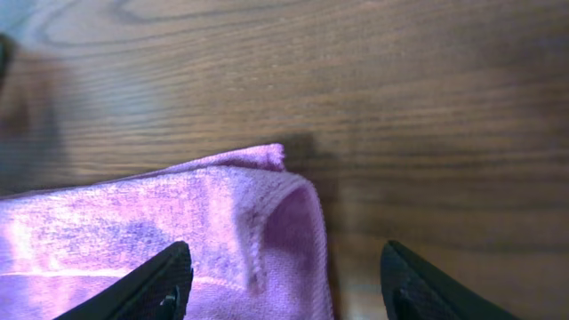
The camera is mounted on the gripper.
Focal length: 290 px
Looking down the gripper's axis, the fingertips are behind the purple cloth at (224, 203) by 46 millimetres.
The lateral correction needed for the purple cloth is to the left.
